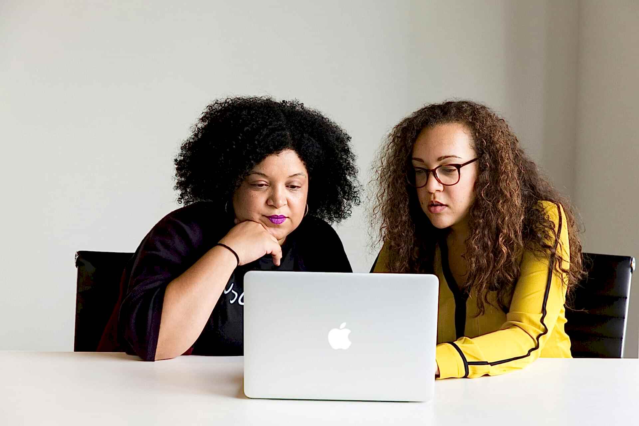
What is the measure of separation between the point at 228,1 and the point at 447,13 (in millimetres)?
1081

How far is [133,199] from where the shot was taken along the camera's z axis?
301 centimetres

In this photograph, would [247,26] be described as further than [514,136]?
Yes

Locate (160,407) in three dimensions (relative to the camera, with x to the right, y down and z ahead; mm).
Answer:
(-256, 315, 1045)

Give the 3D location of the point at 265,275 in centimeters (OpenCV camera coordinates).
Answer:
(-9, 10, 106)

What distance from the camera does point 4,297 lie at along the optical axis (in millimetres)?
2881

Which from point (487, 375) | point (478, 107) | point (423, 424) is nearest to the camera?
point (423, 424)

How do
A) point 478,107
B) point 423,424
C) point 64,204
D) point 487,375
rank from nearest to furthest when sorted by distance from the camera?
1. point 423,424
2. point 487,375
3. point 478,107
4. point 64,204

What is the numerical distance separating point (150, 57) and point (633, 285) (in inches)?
92.3

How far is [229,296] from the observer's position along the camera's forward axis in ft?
5.23

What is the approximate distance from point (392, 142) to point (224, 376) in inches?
32.6

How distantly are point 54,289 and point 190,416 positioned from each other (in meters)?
2.18

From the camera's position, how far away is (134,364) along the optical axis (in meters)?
1.32

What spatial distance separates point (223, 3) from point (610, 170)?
6.35 ft

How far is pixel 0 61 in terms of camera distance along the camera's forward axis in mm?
2861

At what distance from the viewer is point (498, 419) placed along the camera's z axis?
1025mm

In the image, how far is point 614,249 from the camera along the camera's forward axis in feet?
9.33

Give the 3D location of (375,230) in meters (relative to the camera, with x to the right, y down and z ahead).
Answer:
(0.20, 0.06, 2.32)

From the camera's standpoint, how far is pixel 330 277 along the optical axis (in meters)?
1.05

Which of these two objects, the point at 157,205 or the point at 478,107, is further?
the point at 157,205

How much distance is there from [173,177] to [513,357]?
4.08 ft

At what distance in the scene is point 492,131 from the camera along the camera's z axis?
164cm

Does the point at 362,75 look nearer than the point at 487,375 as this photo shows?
No
